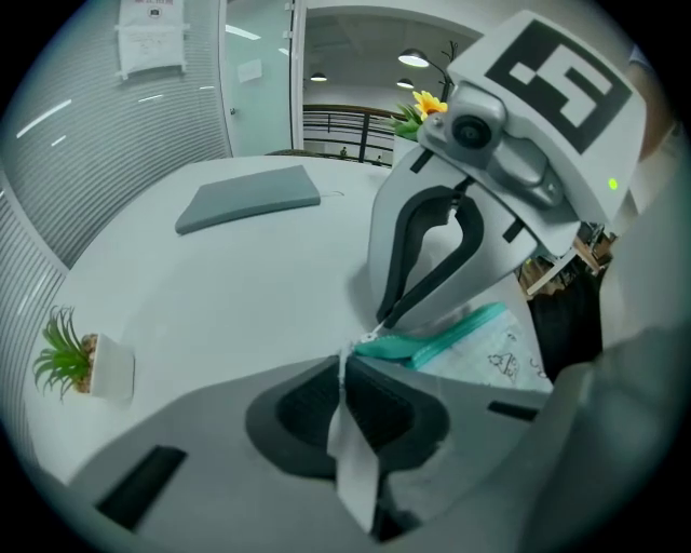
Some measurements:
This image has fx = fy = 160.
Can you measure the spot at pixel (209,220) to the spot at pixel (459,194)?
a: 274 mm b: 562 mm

a

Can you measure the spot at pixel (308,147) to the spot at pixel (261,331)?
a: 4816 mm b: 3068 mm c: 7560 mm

b

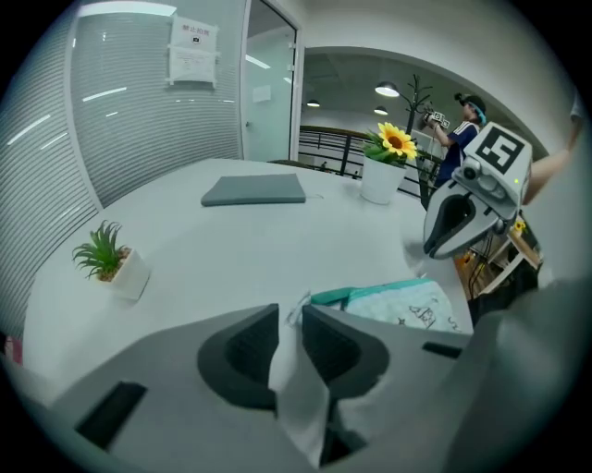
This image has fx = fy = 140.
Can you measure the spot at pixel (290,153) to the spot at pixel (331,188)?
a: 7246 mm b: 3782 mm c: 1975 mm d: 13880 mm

c

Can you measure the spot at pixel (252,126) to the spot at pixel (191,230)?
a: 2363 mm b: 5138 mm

a

